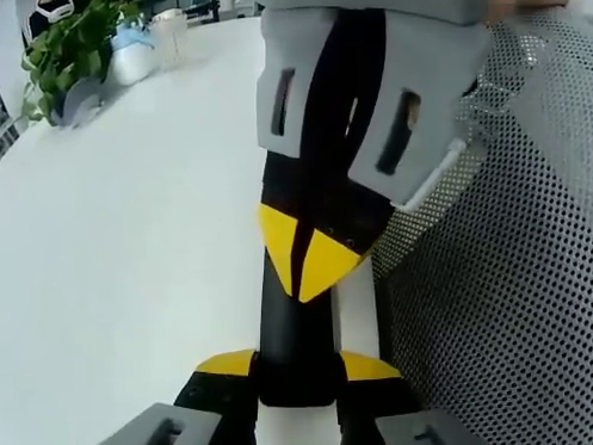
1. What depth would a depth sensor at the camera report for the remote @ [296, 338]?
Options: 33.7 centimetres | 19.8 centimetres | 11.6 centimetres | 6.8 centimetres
11.6 centimetres
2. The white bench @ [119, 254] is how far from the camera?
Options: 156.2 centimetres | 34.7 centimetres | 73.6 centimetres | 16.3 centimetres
16.3 centimetres
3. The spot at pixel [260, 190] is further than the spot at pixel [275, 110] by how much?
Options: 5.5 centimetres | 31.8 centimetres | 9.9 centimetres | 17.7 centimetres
9.9 centimetres
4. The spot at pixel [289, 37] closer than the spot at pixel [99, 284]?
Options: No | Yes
Yes
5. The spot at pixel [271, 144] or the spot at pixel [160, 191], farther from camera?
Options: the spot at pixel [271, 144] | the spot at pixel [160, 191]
the spot at pixel [160, 191]
